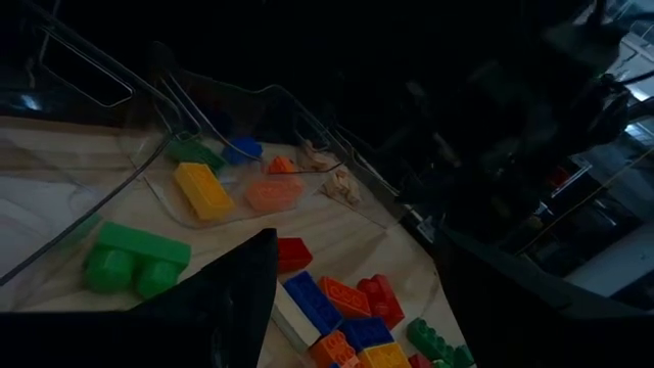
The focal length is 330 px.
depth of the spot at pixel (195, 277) That's 7.0 centimeters.
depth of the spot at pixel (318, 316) That's 32.8 centimeters.
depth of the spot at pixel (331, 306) That's 35.0 centimeters.
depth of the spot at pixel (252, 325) That's 8.0 centimeters.
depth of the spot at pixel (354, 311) That's 37.8 centimeters.
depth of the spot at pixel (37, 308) That's 20.4 centimeters.
